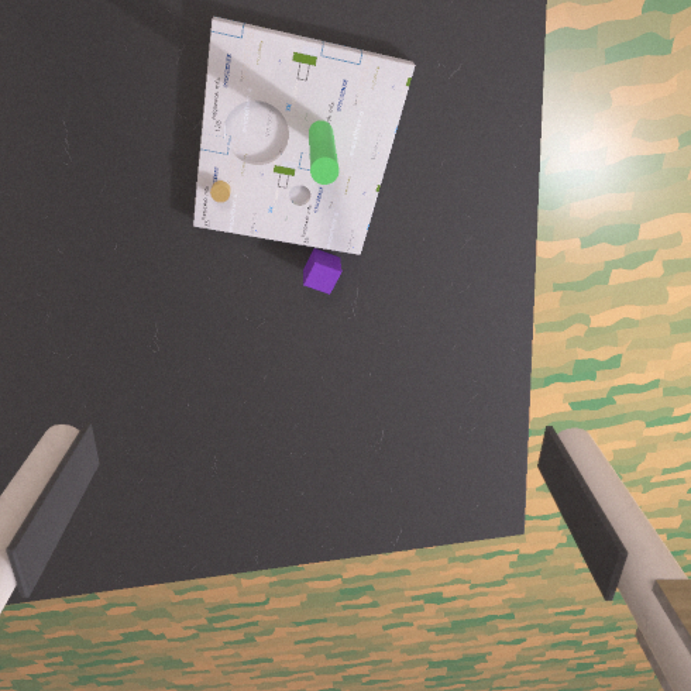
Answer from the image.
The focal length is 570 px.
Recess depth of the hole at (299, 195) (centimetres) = 0.4
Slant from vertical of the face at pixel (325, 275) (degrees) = 89
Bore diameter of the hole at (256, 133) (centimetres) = 4.1
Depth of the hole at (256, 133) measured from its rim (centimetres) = 0.5
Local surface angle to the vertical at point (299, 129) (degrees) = 90
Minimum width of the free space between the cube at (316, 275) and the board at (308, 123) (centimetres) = 0.6
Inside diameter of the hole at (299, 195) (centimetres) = 1.5
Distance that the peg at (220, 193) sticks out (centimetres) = 0.7
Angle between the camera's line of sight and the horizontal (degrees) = 51
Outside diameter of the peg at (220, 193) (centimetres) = 1.3
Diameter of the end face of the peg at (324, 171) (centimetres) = 1.6
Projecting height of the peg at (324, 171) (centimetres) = 6.3
